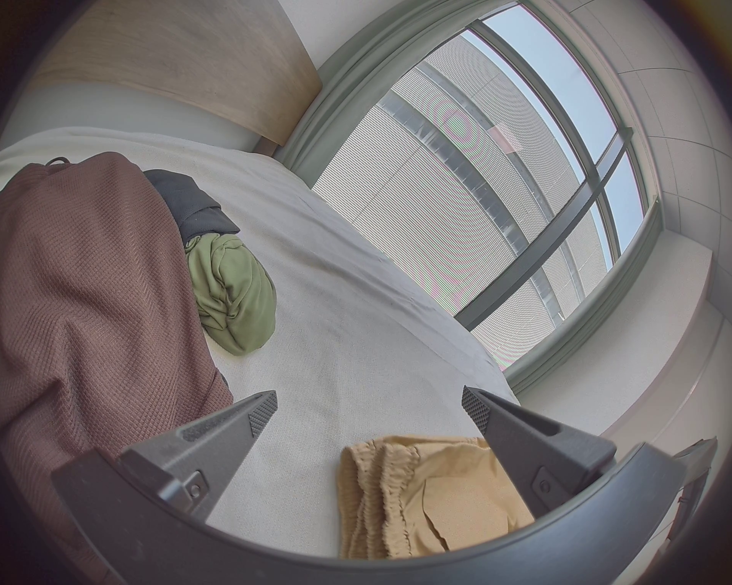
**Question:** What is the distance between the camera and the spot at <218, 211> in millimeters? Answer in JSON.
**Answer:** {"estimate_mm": 197}

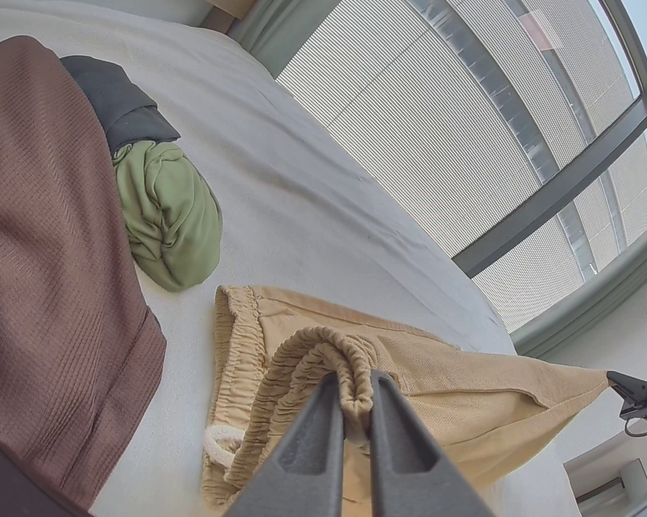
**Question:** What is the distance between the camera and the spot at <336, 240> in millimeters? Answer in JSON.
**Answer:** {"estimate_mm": 422}

